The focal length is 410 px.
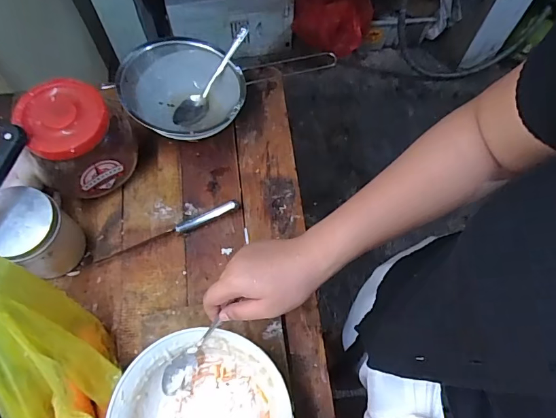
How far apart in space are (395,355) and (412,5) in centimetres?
155.5

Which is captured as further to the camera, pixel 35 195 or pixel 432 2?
pixel 432 2

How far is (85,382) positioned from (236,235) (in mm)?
254

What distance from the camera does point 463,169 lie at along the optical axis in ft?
1.200

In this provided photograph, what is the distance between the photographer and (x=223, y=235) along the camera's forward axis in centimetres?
57.4

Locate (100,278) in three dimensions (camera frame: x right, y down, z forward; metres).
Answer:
(-0.238, 0.094, 0.544)

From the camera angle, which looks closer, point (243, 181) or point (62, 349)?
point (62, 349)

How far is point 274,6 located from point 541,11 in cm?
94.4

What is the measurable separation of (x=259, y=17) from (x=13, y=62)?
0.796 meters

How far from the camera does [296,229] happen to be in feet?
1.889

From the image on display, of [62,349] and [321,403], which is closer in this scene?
[62,349]

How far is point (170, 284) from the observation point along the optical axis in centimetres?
54.4

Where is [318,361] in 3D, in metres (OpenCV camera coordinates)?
(0.050, 0.190, 0.501)

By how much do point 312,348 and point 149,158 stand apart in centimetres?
35.4

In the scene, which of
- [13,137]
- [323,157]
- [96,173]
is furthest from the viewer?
[323,157]

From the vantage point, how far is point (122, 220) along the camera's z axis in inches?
22.68

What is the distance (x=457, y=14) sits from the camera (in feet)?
5.239

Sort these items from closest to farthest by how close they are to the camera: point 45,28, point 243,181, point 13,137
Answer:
point 13,137, point 243,181, point 45,28

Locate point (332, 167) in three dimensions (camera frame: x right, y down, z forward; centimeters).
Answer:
(20.3, -15.1, 152.1)

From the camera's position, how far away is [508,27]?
1500mm

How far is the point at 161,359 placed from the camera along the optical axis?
447 millimetres

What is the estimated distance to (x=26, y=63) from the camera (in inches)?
47.42

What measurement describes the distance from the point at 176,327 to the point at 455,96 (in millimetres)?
1509
